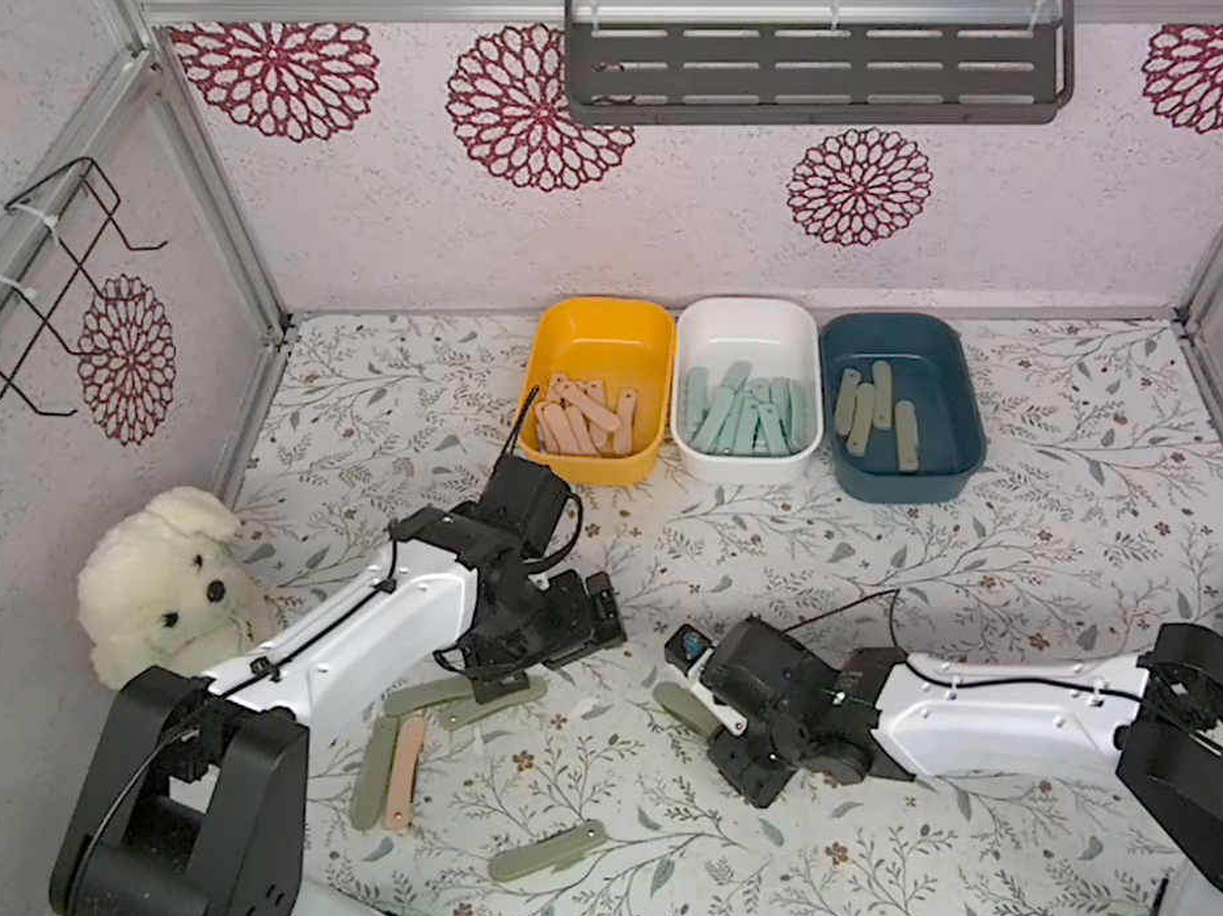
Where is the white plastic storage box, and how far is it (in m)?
(777, 338), 1.170 m
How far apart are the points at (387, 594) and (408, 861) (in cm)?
38.6
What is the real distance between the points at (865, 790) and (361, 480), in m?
0.62
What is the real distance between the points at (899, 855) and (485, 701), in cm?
37.6
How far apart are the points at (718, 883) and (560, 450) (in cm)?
47.3
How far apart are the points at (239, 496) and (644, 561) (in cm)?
45.5
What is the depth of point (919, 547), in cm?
102.6
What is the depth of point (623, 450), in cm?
108.2
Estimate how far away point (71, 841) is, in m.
0.45
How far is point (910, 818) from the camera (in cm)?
85.2
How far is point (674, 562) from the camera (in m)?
1.02
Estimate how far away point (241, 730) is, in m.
0.47
